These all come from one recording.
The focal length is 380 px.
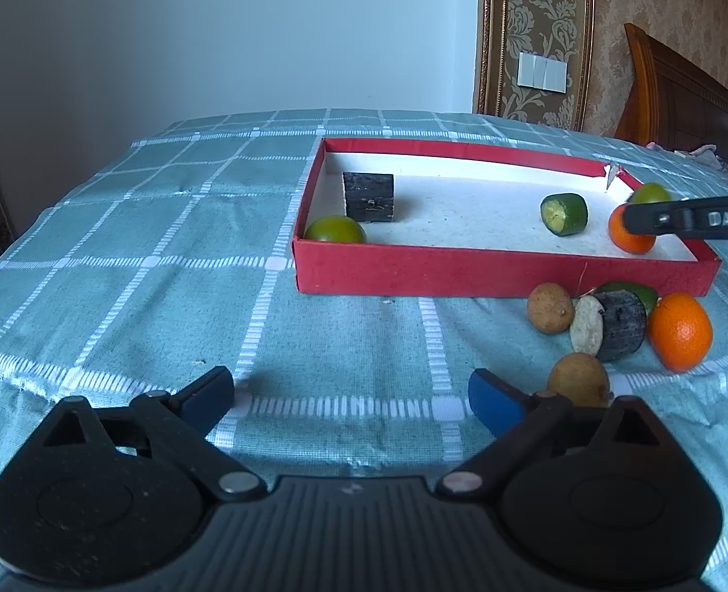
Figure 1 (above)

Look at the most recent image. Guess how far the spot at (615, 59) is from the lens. 859mm.
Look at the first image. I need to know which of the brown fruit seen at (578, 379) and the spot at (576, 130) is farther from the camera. The spot at (576, 130).
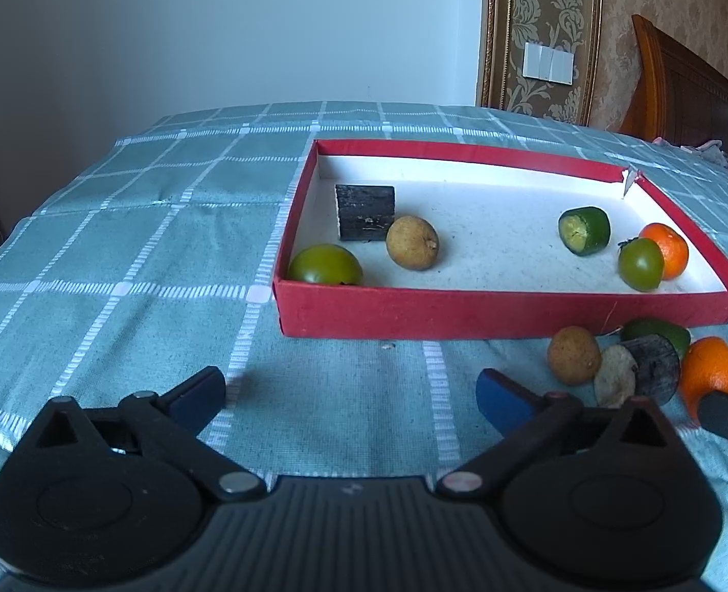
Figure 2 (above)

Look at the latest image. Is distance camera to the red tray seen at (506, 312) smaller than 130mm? No.
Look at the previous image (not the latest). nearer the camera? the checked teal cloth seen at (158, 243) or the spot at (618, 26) The checked teal cloth seen at (158, 243).
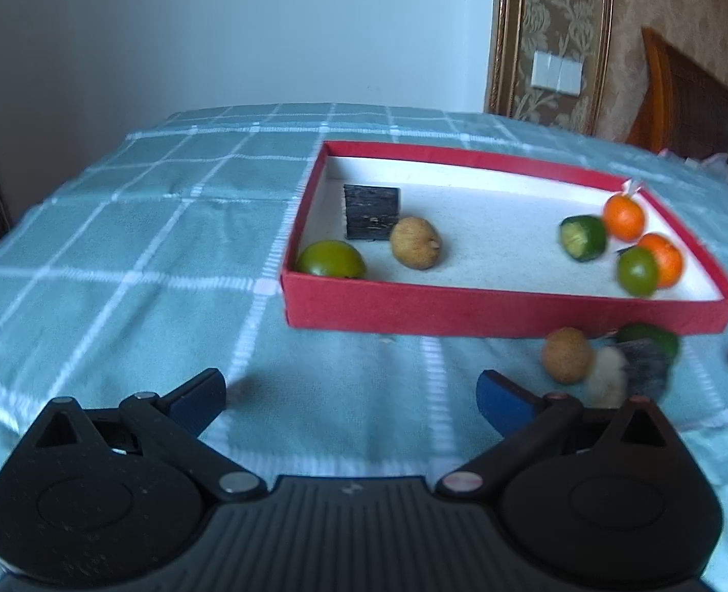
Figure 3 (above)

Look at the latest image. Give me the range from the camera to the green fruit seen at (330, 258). 175mm.
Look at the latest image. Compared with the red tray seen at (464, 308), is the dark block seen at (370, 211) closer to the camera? No.
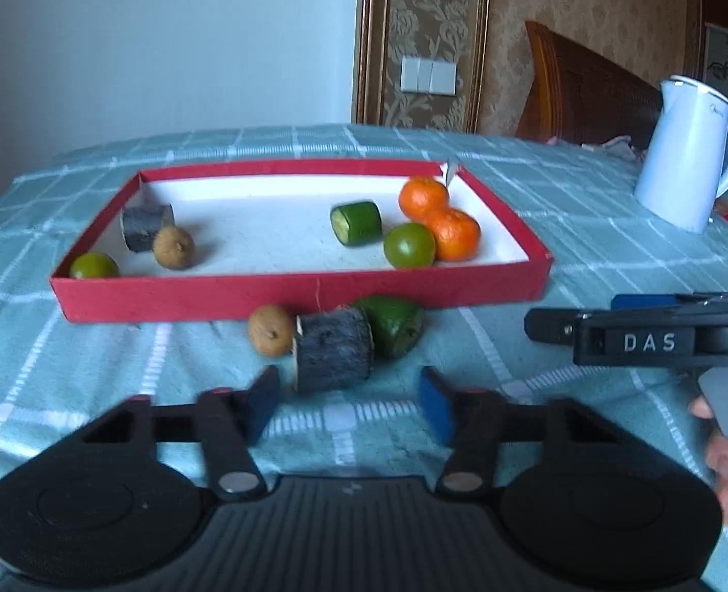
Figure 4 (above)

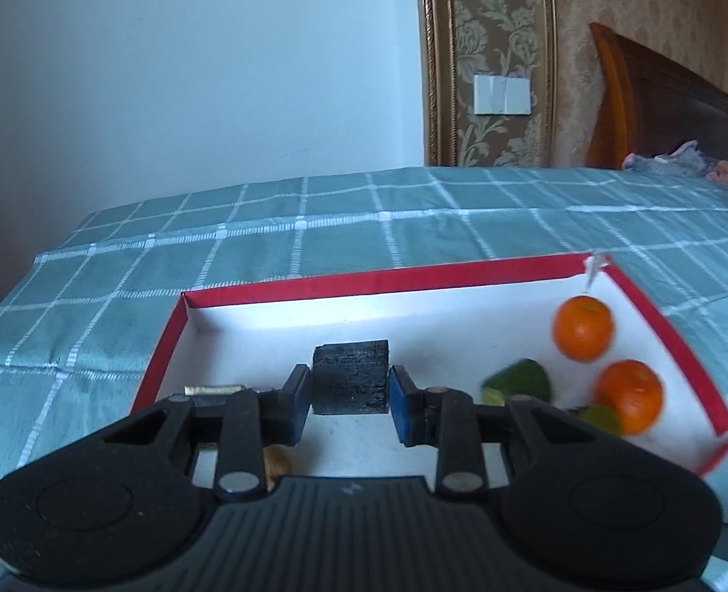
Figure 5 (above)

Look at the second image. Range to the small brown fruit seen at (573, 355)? 148mm.
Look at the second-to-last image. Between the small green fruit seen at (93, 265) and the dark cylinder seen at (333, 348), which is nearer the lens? The dark cylinder.
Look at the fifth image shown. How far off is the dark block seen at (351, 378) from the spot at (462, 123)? 754mm.
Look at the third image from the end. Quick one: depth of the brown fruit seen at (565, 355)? 155mm.
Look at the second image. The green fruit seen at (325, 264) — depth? 167mm.
